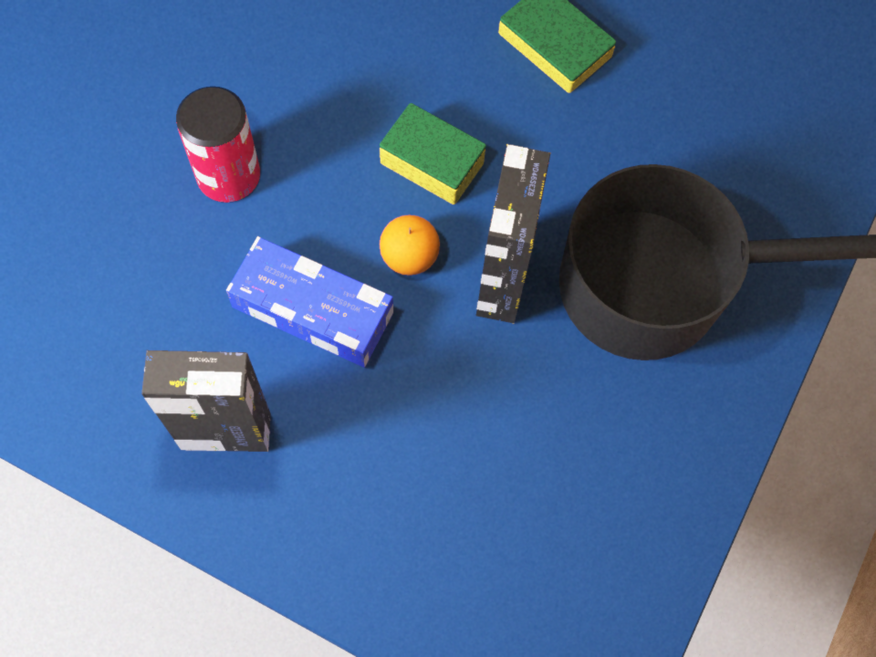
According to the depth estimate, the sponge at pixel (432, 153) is 1174 mm from the camera.
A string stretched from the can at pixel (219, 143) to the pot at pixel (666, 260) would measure 460 mm.
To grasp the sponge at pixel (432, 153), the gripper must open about 69 mm.
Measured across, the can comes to 63 mm.
